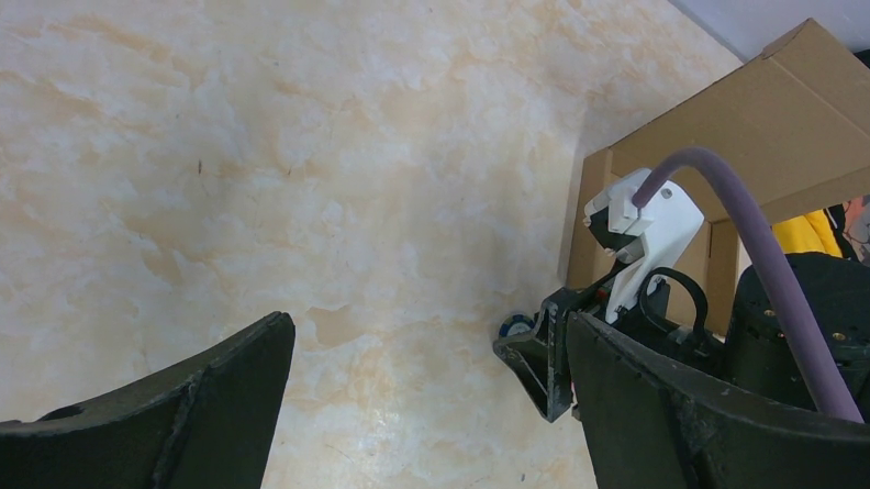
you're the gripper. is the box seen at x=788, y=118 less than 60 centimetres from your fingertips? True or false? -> true
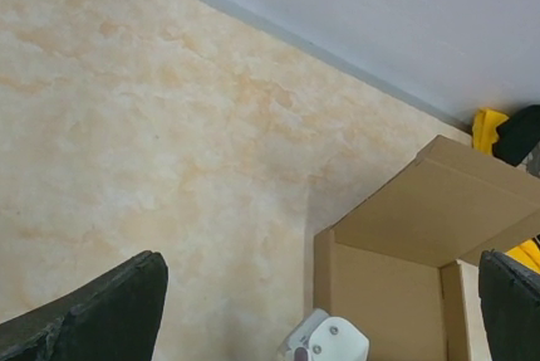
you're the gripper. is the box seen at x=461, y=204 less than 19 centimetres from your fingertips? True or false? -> false
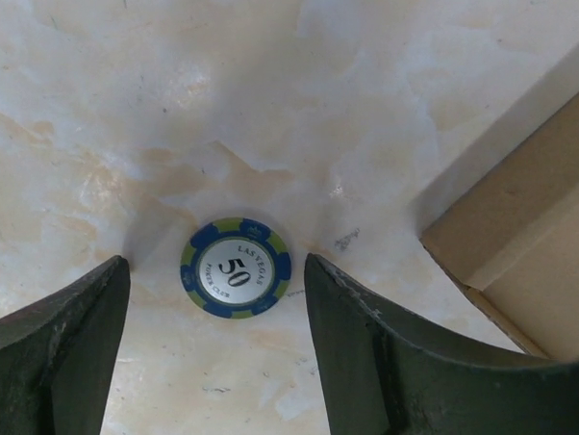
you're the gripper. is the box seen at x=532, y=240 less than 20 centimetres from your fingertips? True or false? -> true
